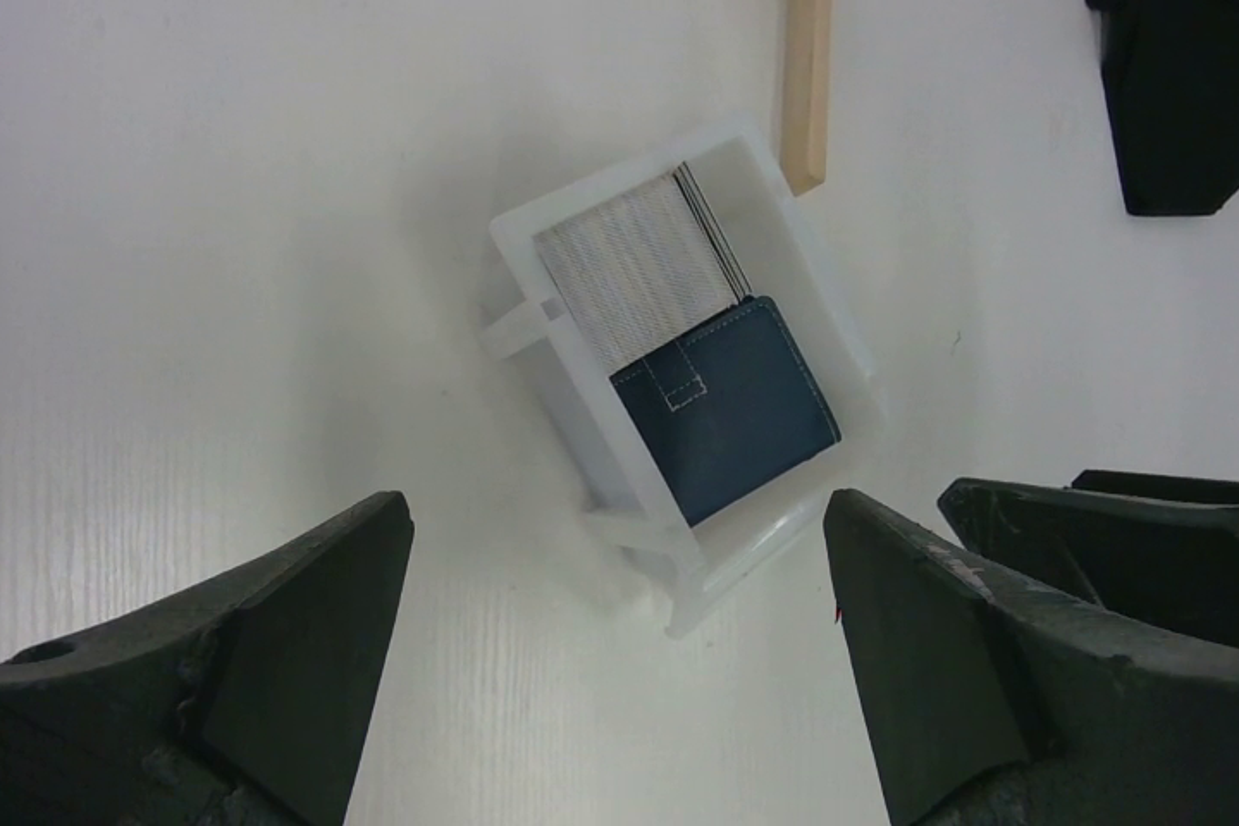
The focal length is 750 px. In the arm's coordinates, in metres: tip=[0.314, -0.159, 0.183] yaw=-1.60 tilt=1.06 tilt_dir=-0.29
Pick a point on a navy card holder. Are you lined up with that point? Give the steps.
Navy card holder: at (723, 400)
Where the gripper would land if lowered vertically: (443, 508)
Error right in the image ≈ 0.108 m
Error up in the image ≈ 0.044 m
Image right, in the arm's axes = (cos(yaw), sin(yaw)) = (cos(-1.60), sin(-1.60)) = (-0.029, -1.000)
Image up, in the arm's axes = (-sin(yaw), cos(yaw)) = (1.000, -0.029)
Move = error right · image right + error up · image up = 0.108 · (-0.029, -1.000) + 0.044 · (1.000, -0.029) = (0.041, -0.109) m
Target = tip + move = (0.314, -0.159) + (0.041, -0.109) = (0.355, -0.268) m
Distance to move = √(0.041² + (-0.109)²) = 0.116 m
Lined up (within 0.02 m)? 0.116 ≥ 0.02, so no
